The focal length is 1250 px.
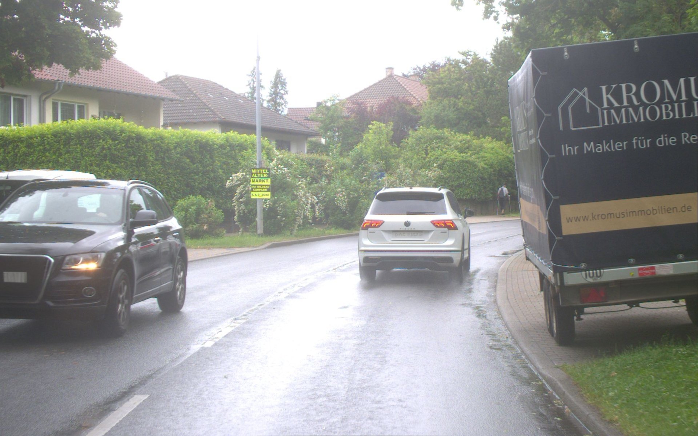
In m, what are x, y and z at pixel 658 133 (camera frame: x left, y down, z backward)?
(-2.71, -0.69, -10.81)

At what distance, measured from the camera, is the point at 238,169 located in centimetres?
4141

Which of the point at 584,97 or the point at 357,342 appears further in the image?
the point at 357,342

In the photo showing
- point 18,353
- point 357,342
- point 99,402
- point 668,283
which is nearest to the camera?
point 99,402

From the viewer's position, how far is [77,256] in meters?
12.8

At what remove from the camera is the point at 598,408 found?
8.69 m

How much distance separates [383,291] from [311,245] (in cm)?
1426

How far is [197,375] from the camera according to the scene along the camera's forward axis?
10516mm

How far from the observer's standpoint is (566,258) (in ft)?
35.7

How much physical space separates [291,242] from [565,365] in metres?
23.0

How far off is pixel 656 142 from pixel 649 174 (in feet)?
0.92

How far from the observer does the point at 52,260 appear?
12.9 meters

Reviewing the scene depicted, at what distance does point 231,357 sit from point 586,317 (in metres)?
3.61

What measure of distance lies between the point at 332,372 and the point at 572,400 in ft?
7.59

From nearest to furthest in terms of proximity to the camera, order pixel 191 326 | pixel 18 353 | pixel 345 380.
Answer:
pixel 345 380, pixel 18 353, pixel 191 326

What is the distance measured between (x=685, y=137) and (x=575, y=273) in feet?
4.93

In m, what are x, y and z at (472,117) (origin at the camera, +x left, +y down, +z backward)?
(-7.93, -6.04, -78.89)

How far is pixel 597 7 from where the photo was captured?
3198 cm

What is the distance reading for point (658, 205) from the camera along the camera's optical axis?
35.6 ft

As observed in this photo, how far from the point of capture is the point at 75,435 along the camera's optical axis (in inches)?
307

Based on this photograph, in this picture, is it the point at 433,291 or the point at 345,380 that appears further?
the point at 433,291

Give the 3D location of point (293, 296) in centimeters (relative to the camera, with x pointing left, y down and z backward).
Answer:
(80, 123, -1855)

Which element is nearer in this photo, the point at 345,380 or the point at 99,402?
the point at 99,402
